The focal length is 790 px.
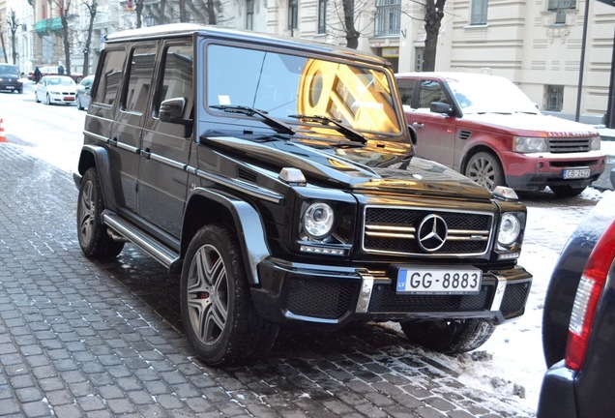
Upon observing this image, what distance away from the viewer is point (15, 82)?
50250 millimetres

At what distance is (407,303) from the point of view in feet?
13.6

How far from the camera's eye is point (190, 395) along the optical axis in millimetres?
4172

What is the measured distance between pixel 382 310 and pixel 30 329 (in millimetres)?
2457

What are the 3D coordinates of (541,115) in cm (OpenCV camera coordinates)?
(355, -142, 1202)

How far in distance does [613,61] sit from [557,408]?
2192cm

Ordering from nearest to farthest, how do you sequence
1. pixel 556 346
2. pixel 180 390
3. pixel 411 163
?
1. pixel 556 346
2. pixel 180 390
3. pixel 411 163

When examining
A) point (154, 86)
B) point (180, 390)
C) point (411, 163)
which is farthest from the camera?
point (154, 86)

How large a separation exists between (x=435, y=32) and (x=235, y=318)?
57.9 feet

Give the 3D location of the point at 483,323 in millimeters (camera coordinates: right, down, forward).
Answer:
(1070, 698, 4820)

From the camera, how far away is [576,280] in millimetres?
2986

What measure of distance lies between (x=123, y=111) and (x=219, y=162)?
6.79 ft

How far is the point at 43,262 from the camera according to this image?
6941 millimetres

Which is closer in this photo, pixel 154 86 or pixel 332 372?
pixel 332 372

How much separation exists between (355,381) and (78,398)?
4.94 feet

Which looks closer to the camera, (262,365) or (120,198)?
(262,365)

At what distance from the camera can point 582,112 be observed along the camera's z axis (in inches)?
969

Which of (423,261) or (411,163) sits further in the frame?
(411,163)

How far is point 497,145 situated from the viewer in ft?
36.5

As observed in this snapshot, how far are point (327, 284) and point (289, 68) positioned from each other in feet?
6.57

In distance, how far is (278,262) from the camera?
157 inches

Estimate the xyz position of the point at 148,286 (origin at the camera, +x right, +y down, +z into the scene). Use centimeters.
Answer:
(-128, 62, 634)

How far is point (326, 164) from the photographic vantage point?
439cm
